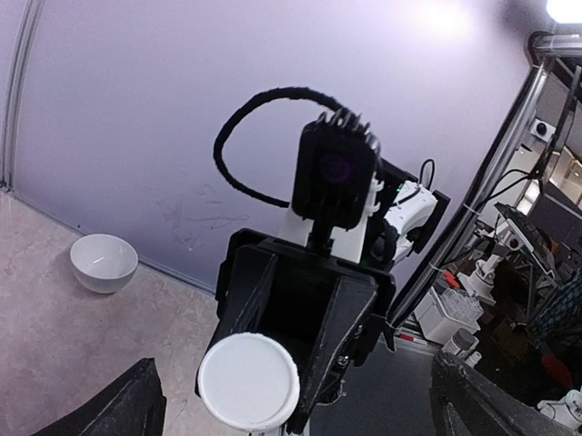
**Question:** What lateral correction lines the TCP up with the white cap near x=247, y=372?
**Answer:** Left by 1.4cm

